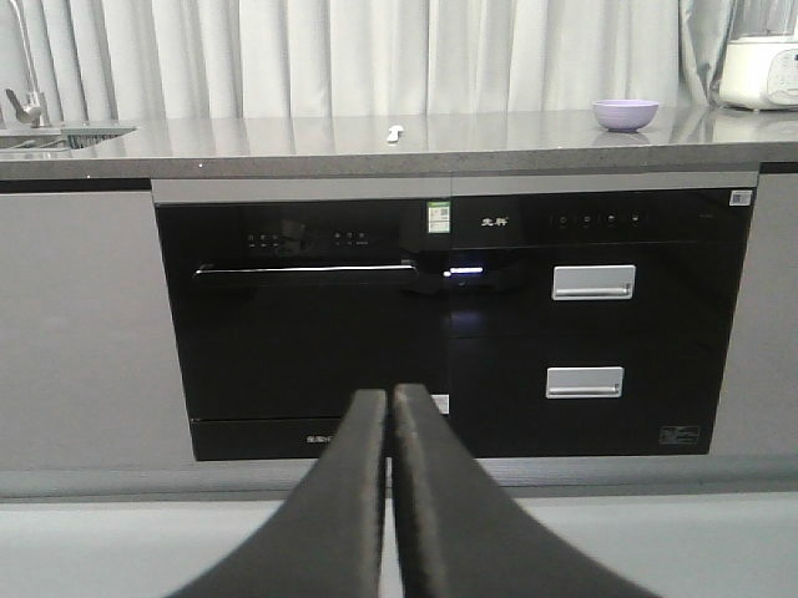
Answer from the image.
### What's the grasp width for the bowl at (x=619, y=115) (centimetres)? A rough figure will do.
6 centimetres

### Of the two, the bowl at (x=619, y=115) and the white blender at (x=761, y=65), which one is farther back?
The white blender

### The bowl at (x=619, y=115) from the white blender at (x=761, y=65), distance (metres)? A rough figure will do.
0.54 metres

